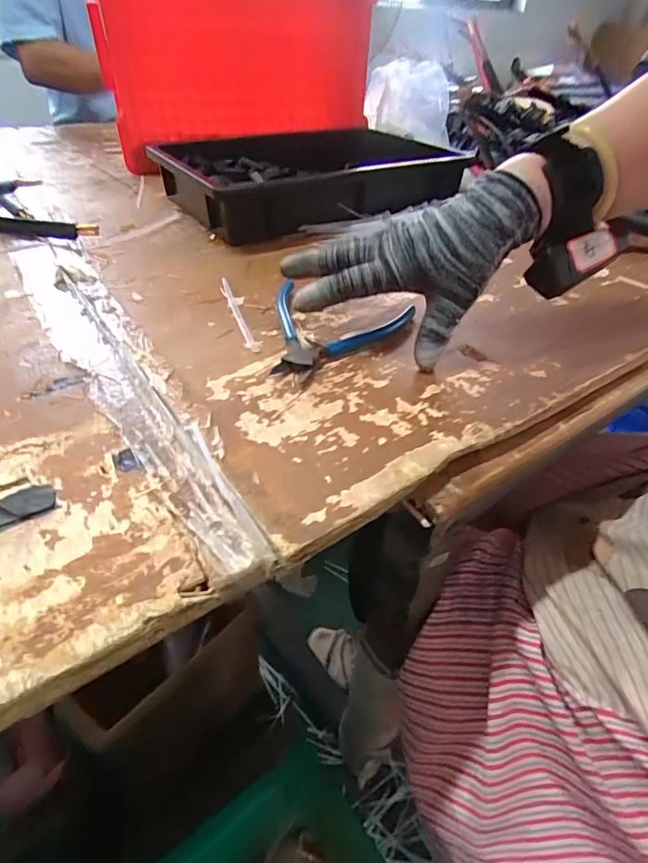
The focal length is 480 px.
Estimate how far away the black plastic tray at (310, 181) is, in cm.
64.8
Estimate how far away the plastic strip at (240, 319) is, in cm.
41.7
